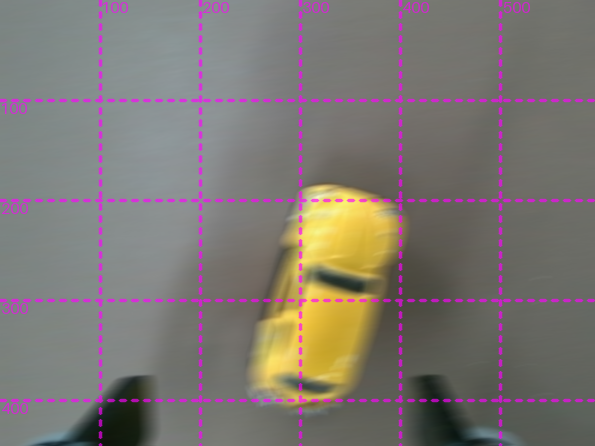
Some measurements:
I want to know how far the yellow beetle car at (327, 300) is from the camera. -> about 192 mm
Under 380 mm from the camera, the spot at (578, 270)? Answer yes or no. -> yes
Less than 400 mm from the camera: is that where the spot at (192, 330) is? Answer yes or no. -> yes
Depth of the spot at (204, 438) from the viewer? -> about 232 mm
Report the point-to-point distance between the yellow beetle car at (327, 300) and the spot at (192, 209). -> about 78 mm
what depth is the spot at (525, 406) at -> about 242 mm
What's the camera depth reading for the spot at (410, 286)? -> about 229 mm
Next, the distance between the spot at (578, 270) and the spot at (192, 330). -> about 204 mm
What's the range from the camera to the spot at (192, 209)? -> about 217 mm
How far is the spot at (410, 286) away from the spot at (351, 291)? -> about 50 mm
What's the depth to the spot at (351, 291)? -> about 194 mm
